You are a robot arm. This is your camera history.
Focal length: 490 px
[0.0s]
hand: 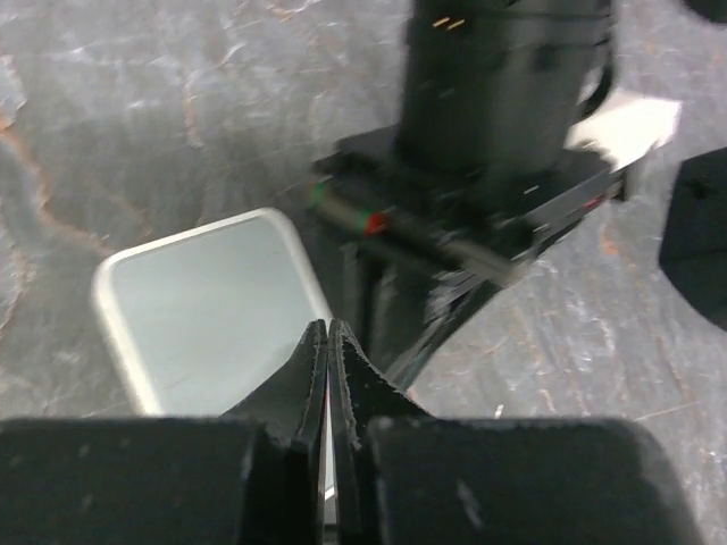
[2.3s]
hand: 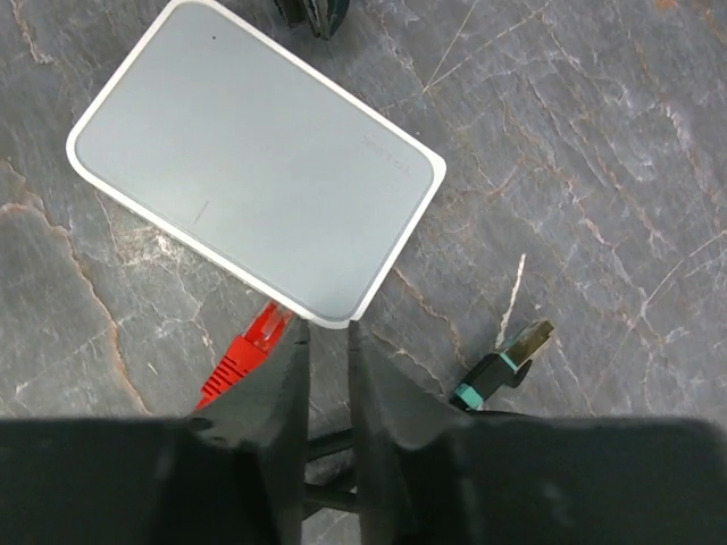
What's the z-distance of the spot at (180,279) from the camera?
Somewhere near 6.5 inches.

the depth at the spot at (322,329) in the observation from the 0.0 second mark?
Around 5.2 inches.

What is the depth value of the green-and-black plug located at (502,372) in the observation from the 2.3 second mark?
The camera is 7.2 inches from the green-and-black plug located at (502,372) in the observation from the 2.3 second mark.

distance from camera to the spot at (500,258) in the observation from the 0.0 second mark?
The camera is 5.1 inches from the spot at (500,258) in the observation from the 0.0 second mark.

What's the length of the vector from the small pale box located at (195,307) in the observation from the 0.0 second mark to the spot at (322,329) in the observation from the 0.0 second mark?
Around 2.6 inches, point to point.

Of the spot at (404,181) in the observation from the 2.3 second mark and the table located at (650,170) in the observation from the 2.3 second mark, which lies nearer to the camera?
The spot at (404,181) in the observation from the 2.3 second mark is nearer.

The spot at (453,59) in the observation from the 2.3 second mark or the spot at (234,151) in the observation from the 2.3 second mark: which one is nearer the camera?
the spot at (234,151) in the observation from the 2.3 second mark

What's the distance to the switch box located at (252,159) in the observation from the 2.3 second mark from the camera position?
I'd say 6.3 inches.

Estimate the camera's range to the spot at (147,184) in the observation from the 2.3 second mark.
It's about 5.9 inches away.

